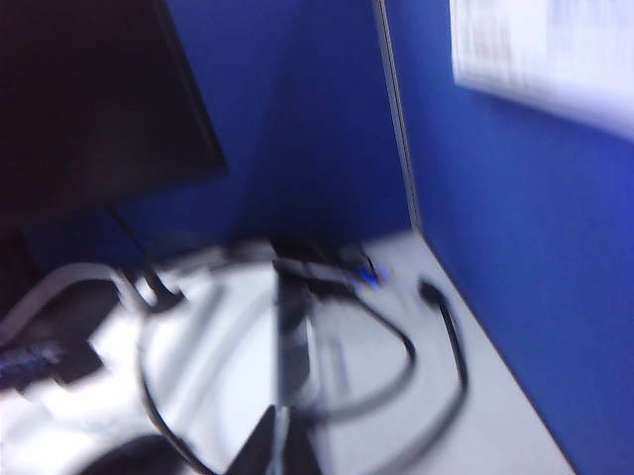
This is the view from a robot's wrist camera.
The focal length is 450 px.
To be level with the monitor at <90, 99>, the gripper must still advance 33.9 cm.
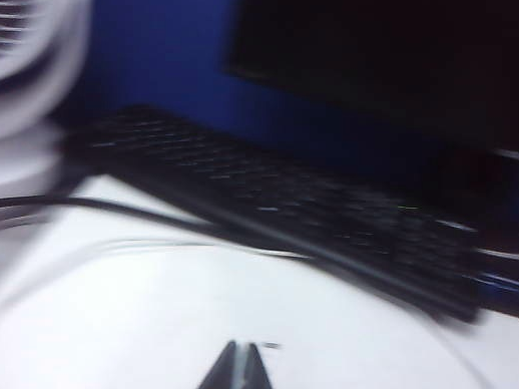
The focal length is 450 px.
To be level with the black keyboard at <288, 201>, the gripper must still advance 32.7 cm.
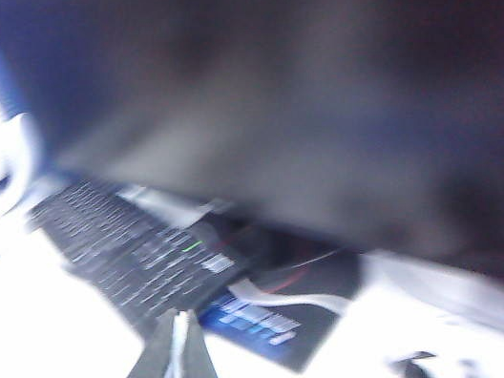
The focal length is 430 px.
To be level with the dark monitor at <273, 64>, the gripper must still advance 25.8 cm.
